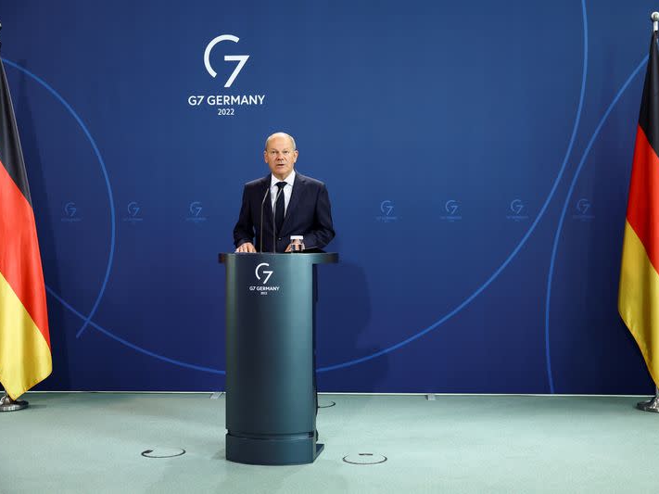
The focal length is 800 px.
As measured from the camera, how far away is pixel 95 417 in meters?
4.94

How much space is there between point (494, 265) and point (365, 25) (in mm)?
1910

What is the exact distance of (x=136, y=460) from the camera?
3901 millimetres

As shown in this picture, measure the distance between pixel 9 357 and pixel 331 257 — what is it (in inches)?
102

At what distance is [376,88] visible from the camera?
5644mm

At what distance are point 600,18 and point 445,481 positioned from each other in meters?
3.54

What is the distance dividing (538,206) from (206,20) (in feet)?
8.79

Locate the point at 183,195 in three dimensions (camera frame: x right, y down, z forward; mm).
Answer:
(-1038, -371, 5760)

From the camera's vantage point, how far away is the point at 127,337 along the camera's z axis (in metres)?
5.80

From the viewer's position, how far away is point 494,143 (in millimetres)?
5591

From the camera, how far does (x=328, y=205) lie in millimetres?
4489

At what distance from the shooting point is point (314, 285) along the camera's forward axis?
3.90 m

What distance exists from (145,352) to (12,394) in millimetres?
940

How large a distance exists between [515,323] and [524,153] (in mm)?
1183

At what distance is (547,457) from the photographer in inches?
154

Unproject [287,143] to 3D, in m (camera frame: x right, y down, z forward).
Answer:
(-0.22, -0.54, 4.21)

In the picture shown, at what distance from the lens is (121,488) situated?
3.42 metres

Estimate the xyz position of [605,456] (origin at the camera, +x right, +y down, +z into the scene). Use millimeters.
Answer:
(1352, 1026, 3917)
